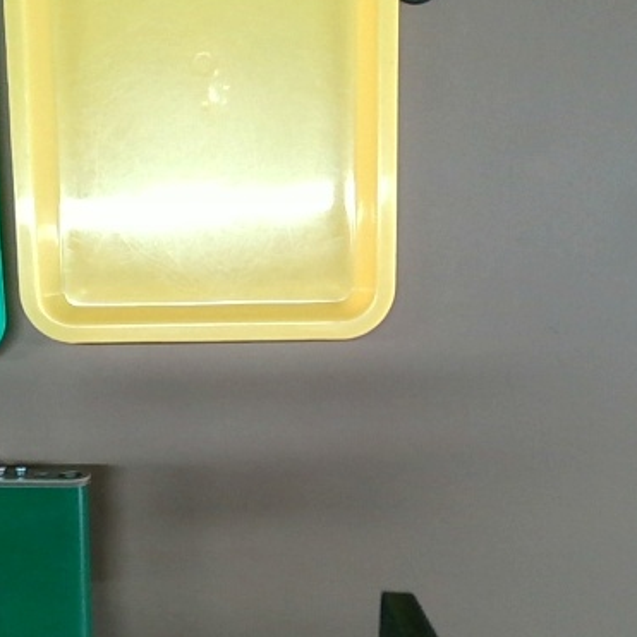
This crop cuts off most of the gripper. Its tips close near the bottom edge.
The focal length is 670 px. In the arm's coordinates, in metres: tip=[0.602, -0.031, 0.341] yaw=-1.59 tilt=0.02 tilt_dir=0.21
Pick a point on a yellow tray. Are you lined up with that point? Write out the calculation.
Yellow tray: at (205, 95)
Spot straight below the gripper: (218, 402)
Offset right in the image ≈ -0.006 m
Offset up in the image ≈ 0.223 m
Image right, in the arm's axes = (cos(yaw), sin(yaw)) = (cos(-1.59), sin(-1.59)) = (-0.019, -1.000)
Image up, in the arm's axes = (-sin(yaw), cos(yaw)) = (1.000, -0.019)
Move = offset right × image right + offset up × image up = -0.006 × (-0.019, -1.000) + 0.223 × (1.000, -0.019) = (0.223, 0.002) m
Goal = tip + move = (0.602, -0.031) + (0.223, 0.002) = (0.825, -0.029) m
Distance to move = √(0.223² + 0.002²) = 0.223 m
Lined up (within 0.02 m)? 0.223 ≥ 0.02, so no
